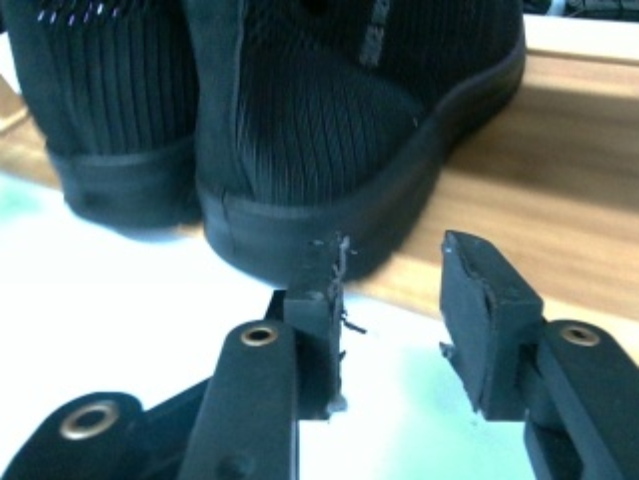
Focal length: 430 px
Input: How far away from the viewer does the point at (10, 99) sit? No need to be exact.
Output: The point at (10, 99) sits about 31 cm away.
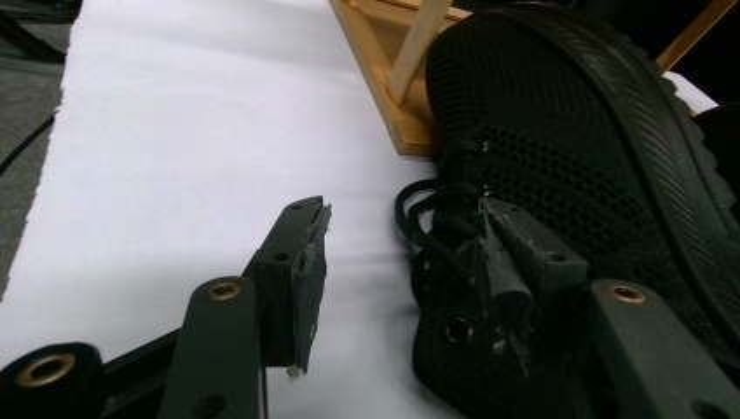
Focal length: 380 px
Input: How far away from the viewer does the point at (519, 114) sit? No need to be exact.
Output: The point at (519, 114) sits about 16 cm away.
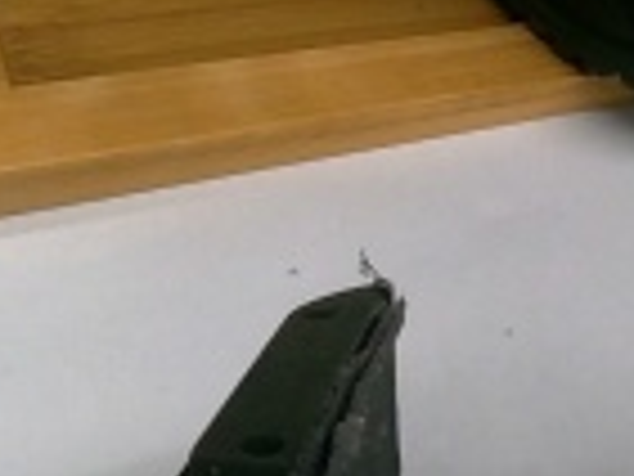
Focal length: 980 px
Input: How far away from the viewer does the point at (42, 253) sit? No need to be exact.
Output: The point at (42, 253) sits about 17 cm away.
